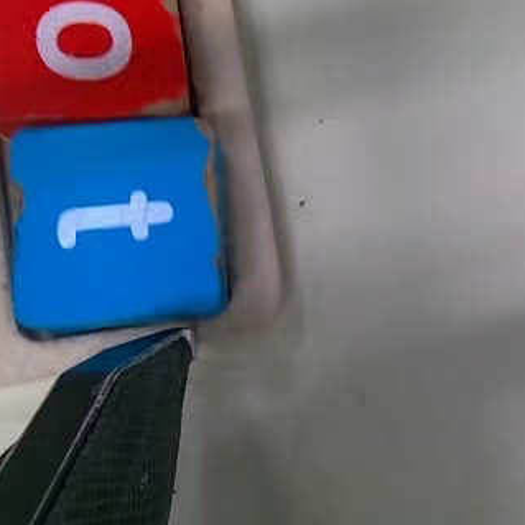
How wide should I open the fingers to get around the blue block, in centimeters? A rough figure will do.
=> 3 cm.
